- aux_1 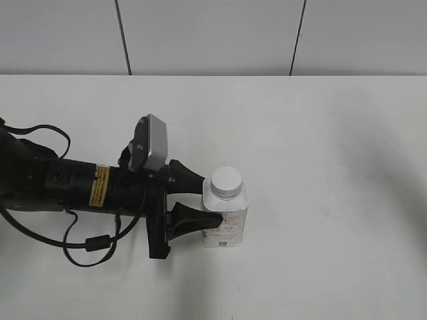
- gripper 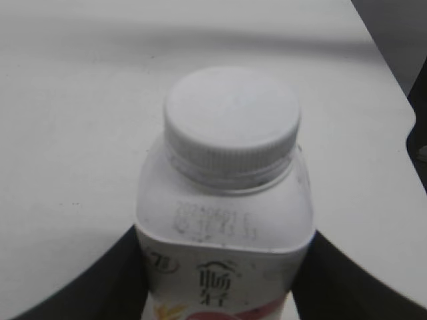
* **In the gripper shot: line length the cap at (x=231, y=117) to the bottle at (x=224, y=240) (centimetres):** 3.3
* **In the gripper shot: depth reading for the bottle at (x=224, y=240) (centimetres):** 8.6
